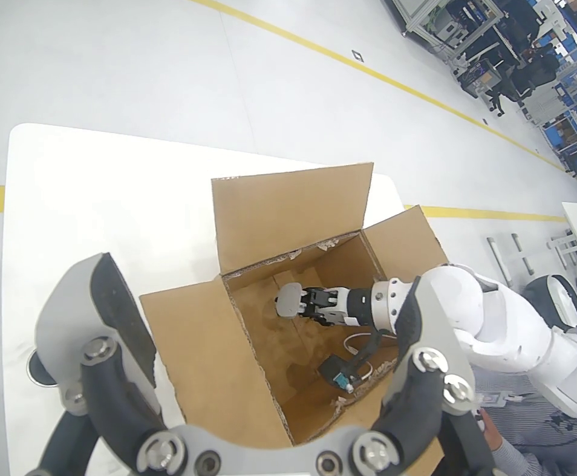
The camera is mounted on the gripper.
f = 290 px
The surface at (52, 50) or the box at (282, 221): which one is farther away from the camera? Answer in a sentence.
In terms of distance to the camera, between the surface at (52, 50) and the box at (282, 221) the larger belongs to the surface at (52, 50).
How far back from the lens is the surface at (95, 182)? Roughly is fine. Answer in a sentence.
The range from the camera to the surface at (95, 182) is 0.5 m.
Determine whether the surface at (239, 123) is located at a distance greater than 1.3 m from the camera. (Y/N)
Y
